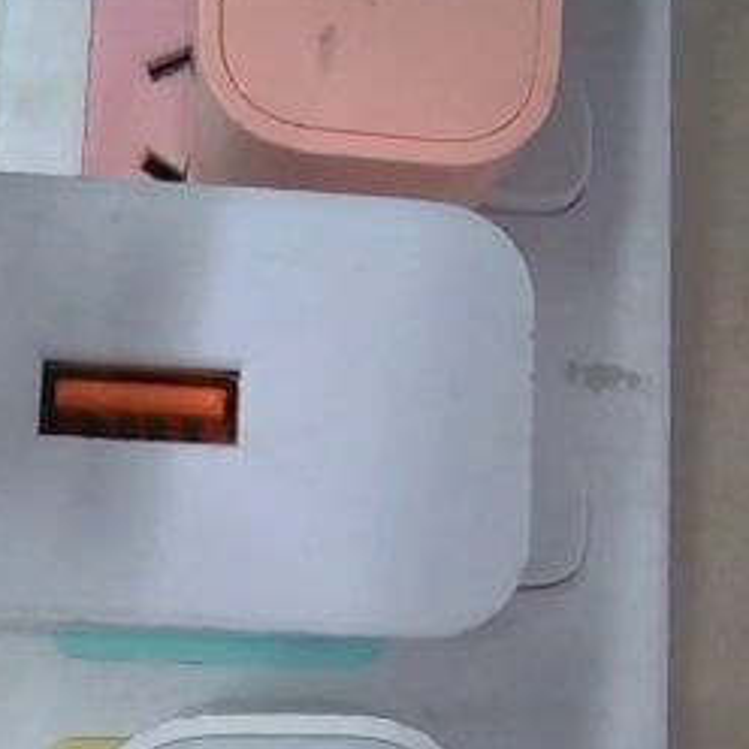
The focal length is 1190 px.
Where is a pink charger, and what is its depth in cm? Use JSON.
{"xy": [379, 31], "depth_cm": 8.8}
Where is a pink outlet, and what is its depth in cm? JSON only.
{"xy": [143, 4], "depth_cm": 13.1}
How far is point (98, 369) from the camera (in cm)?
8.0
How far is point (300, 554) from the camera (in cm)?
8.0
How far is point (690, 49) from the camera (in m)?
0.21
